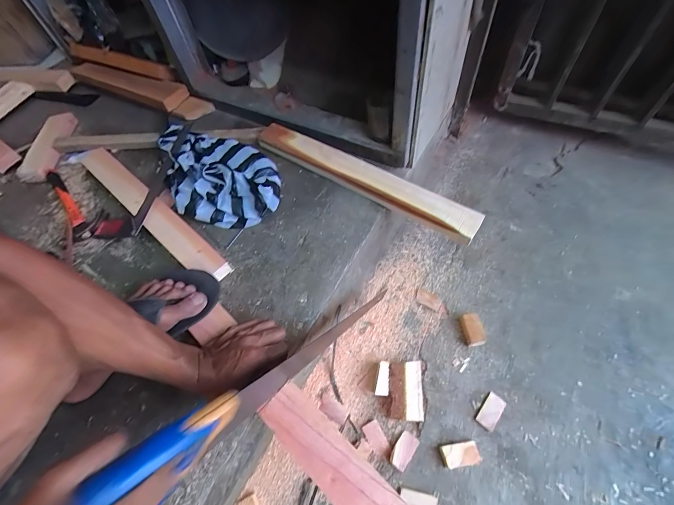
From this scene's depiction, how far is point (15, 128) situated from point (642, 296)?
1.55 meters

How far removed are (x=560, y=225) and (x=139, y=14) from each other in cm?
116.8

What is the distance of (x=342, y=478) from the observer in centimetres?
37.0

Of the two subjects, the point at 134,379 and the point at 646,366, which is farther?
the point at 646,366

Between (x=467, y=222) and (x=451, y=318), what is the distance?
20.2 cm

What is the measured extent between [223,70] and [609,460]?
110.2 centimetres

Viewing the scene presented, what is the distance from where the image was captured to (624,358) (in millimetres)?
568

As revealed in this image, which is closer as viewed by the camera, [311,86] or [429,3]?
[429,3]

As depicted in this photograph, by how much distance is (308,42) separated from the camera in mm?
689

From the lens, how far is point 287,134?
27.67 inches

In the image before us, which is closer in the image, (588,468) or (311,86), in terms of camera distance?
(588,468)

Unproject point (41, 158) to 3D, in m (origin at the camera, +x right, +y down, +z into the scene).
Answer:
(-0.694, -0.221, 0.745)

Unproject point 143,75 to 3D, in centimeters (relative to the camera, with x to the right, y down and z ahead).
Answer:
(-51.8, -47.2, 84.7)

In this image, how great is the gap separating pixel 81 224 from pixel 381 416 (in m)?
0.68

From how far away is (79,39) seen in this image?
91.9cm

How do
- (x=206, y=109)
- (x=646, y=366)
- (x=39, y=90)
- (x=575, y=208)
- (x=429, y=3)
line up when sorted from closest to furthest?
(x=429, y=3) → (x=646, y=366) → (x=575, y=208) → (x=206, y=109) → (x=39, y=90)

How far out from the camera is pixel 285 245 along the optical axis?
588 mm

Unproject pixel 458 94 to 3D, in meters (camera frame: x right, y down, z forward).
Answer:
(0.279, -0.363, 0.731)

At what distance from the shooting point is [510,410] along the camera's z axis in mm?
541

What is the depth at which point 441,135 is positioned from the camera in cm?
80.1

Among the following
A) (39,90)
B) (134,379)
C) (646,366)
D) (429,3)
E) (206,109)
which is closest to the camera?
(429,3)

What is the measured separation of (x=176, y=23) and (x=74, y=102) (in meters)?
0.43

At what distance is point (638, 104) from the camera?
2.498 feet
